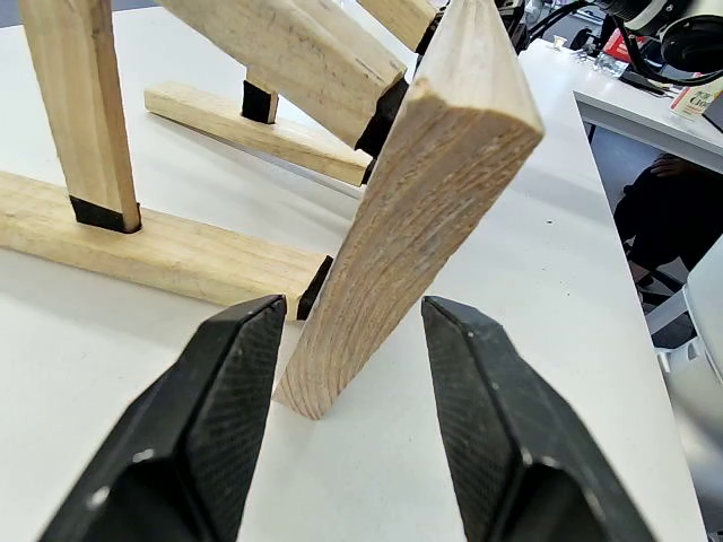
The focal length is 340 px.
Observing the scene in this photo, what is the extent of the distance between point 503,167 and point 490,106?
0.038 feet

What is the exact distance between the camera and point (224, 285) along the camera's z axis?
170 mm

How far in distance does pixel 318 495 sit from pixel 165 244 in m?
0.14

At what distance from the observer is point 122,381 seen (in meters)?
0.14

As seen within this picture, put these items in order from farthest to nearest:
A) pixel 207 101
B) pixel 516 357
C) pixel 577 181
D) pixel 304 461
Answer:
pixel 577 181 > pixel 207 101 > pixel 304 461 > pixel 516 357

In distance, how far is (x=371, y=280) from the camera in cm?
9.2

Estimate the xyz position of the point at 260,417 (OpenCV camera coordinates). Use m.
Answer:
(-0.024, 0.031, 0.083)

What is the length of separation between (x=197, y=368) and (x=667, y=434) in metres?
0.26

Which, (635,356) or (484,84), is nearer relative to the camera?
(484,84)

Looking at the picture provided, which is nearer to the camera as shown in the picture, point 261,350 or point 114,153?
point 261,350

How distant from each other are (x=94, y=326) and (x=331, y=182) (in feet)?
0.65

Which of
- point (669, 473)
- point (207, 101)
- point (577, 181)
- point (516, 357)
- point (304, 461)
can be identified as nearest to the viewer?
point (516, 357)

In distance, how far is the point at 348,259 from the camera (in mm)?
90

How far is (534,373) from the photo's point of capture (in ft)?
0.20

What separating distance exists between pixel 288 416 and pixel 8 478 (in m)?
0.10

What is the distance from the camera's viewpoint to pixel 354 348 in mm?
113

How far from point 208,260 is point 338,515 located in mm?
129

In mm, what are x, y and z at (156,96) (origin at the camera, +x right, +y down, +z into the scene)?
(-168, -158, 282)

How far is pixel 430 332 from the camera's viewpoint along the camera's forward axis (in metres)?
0.09

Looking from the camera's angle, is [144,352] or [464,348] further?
[144,352]

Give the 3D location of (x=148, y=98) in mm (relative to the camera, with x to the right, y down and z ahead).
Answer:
(-176, -158, 284)

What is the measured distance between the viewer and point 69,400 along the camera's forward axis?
0.14 m

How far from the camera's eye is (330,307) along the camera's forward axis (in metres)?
0.10
